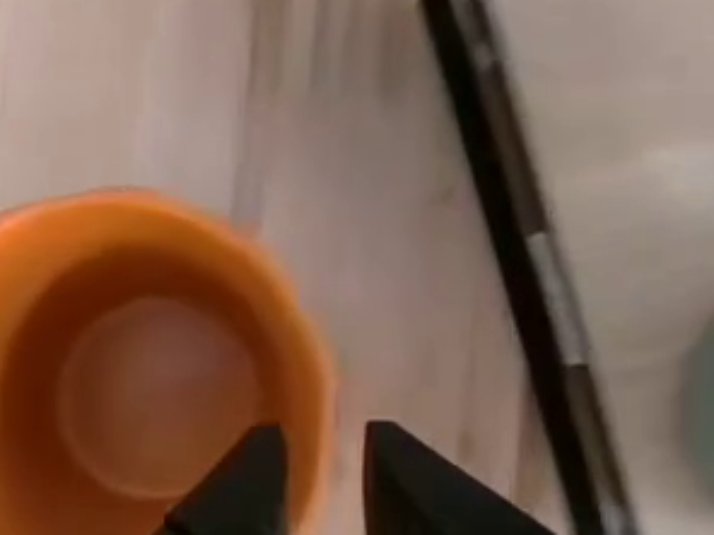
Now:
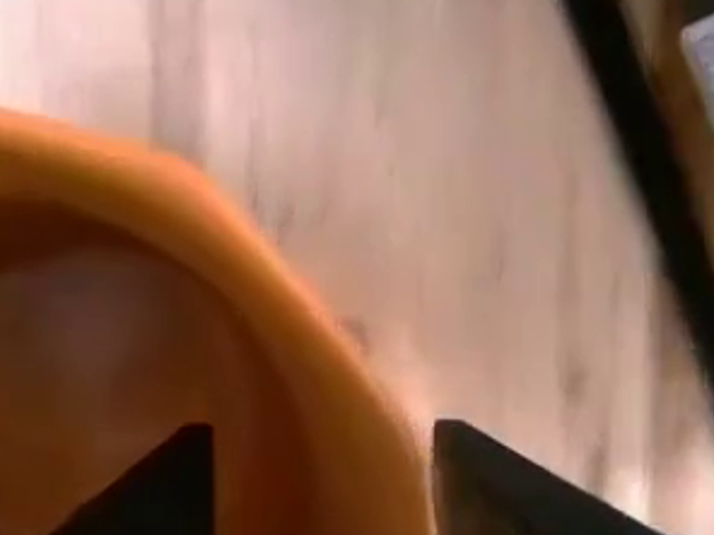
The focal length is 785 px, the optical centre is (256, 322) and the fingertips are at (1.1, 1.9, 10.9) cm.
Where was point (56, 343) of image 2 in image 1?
[154, 361]
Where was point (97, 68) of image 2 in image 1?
[201, 207]
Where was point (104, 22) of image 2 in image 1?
[209, 186]
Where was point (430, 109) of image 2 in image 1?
[395, 266]
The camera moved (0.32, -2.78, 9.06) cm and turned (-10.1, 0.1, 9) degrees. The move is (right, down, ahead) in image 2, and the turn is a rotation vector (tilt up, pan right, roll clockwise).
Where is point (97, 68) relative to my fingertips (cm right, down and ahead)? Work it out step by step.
In image 1: (201, 207)
Lens distortion: small
Corrected for the turn = (201, 207) rotated by (10.1, -0.1, -9) degrees = (168, 72)
Disparity in x = 168 - 97 = 71 px
Pixels from centre = 168 - 256 = -88 px
Depth = (focal length * move right - pixels from centre * move ahead) / disparity = (785 * 0.32 - (-88) * 9.06) / 71 = (251.2 - (-797.28)) / 71 = 1048.48 / 71 = 14.8 cm
Right of the camera = (x - centre x) * depth / focal length = (97 - 256) * 14.8 / 785 = -3.0 cm
Down from the camera = (y - centre y) * depth / focal length = (68 - 322) * 14.8 / 785 = -4.8 cm
From the fingertips = (right, down, depth) - fingertips = (-3.0, -4.8, 14.8) - (1.1, 1.9, 10.9) = (-4.1, -6.7, 3.9) cm
Between the fingers? no
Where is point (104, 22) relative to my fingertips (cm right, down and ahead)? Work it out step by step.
In image 1: (209, 186)
Lens distortion: small
Corrected for the turn = (209, 186) rotated by (10.1, -0.1, -9) degrees = (172, 48)
Disparity in x = 172 - 104 = 68 px
Pixels from centre = 172 - 256 = -84 px
Depth = (focal length * move right - pixels from centre * move ahead) / disparity = (785 * 0.32 - (-84) * 9.06) / 68 = (251.2 - (-761.04)) / 68 = 1012.24 / 68 = 14.9 cm
Right of the camera = (x - centre x) * depth / focal length = (104 - 256) * 14.9 / 785 = -2.9 cm
Down from the camera = (y - centre y) * depth / focal length = (22 - 322) * 14.9 / 785 = -5.7 cm
From the fingertips = (right, down, depth) - fingertips = (-2.9, -5.7, 14.9) - (1.1, 1.9, 10.9) = (-4.0, -7.6, 4.0) cm
Between the fingers? no
